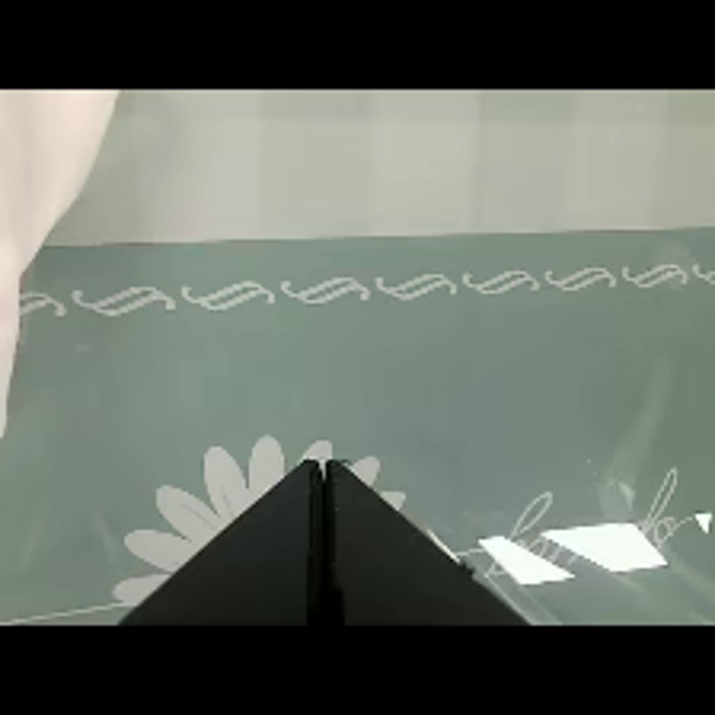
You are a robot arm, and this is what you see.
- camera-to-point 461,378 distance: 301 millimeters
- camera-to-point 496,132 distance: 277 millimeters
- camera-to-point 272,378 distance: 278 millimeters
